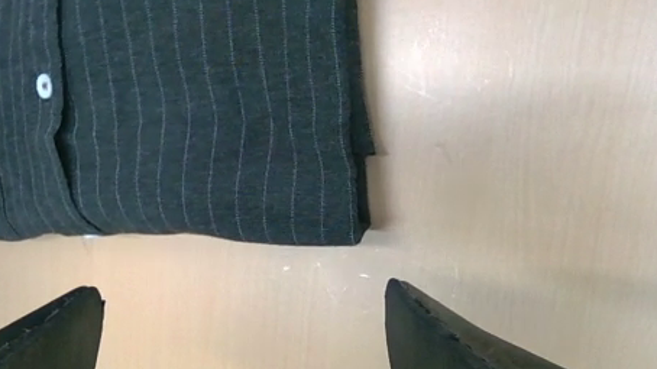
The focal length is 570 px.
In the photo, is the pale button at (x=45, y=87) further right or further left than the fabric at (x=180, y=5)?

Left.

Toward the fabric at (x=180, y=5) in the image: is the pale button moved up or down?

Up.

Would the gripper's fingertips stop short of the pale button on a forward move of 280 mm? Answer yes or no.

No.

